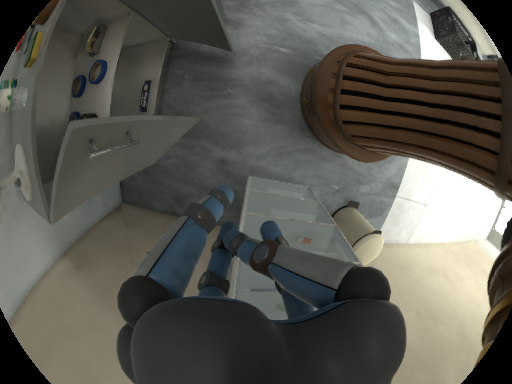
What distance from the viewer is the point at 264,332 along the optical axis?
0.025m

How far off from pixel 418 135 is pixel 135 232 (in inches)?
56.56

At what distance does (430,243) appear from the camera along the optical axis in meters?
1.294

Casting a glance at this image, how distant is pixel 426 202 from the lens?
1.072 m

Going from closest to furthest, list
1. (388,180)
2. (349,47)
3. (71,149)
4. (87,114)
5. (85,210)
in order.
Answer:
(71,149), (87,114), (349,47), (85,210), (388,180)

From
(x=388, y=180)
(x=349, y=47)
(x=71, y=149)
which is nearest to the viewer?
(x=71, y=149)

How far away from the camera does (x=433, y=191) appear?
1.026m

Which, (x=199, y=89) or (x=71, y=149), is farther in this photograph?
(x=199, y=89)

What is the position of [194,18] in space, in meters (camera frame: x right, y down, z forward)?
(-0.231, -0.652, 0.363)

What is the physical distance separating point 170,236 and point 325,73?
76.6cm

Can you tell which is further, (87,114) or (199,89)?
(199,89)

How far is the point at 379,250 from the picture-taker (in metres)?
0.772

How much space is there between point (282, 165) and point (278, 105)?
35.0 cm

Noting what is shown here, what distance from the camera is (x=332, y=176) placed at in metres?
1.001

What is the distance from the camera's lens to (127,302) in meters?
0.035

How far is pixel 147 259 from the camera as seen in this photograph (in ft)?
0.176

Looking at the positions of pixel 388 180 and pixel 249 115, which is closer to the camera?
pixel 249 115

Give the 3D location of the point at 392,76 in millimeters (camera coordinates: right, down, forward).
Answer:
(487, -412, 360)

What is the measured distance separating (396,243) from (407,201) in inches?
19.18

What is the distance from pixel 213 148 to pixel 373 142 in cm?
82.1

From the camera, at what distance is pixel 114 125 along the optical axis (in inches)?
10.08

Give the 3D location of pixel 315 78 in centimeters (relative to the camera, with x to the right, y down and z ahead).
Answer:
(24.5, -46.7, 55.8)

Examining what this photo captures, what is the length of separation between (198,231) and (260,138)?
899 mm
